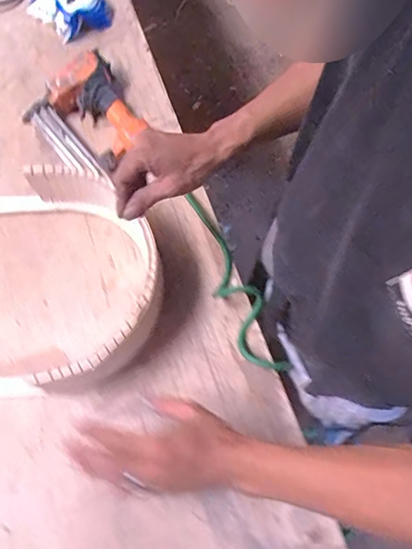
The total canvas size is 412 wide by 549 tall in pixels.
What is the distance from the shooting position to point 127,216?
20.31 inches

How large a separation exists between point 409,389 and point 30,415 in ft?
1.555

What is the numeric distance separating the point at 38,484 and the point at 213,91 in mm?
1587

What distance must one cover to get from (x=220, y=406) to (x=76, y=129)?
492mm

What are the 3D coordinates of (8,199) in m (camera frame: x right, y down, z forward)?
(-0.311, -0.119, 0.706)

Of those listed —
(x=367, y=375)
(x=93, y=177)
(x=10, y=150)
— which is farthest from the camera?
(x=10, y=150)

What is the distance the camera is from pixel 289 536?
1.835ft

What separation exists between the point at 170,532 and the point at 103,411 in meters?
0.168

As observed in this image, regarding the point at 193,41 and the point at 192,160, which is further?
the point at 193,41

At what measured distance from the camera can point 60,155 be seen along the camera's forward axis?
2.395ft

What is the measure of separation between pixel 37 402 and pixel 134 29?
667mm

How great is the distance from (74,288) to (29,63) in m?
0.460

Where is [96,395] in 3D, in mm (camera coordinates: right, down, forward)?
(-146, 161, 608)

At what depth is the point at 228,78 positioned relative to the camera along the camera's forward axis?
5.858 ft

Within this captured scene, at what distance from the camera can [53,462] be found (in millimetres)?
585

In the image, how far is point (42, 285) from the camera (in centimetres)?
67.2

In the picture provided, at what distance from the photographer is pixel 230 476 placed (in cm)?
45.3

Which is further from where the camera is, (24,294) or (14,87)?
(14,87)

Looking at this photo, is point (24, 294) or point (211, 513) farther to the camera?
point (24, 294)

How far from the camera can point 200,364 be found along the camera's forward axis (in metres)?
0.622

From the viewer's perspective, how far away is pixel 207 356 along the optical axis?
0.625 metres

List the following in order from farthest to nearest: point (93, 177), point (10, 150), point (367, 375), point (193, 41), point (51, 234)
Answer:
point (193, 41), point (10, 150), point (51, 234), point (93, 177), point (367, 375)

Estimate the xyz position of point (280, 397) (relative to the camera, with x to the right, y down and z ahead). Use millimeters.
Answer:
(98, 163, 608)
